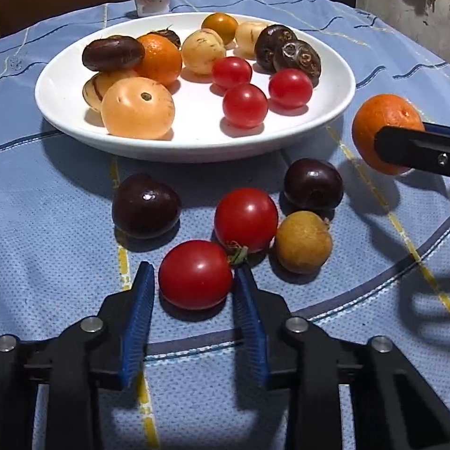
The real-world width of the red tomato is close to 3.1 centimetres.
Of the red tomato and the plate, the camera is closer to the red tomato.
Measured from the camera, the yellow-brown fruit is 11.8 centimetres away.
